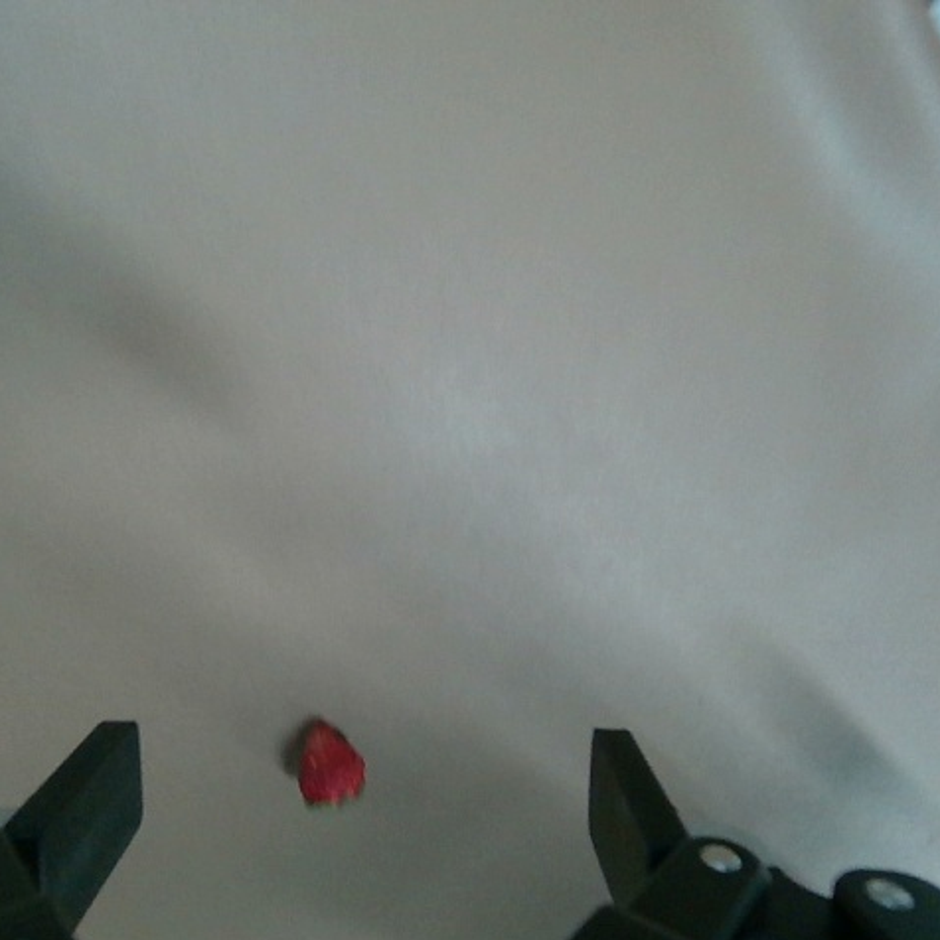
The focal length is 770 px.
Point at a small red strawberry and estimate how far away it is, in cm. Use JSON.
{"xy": [332, 769], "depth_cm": 35.5}
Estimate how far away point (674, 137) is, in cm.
32.1
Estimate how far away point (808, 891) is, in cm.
10.6
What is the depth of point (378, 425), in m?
0.326
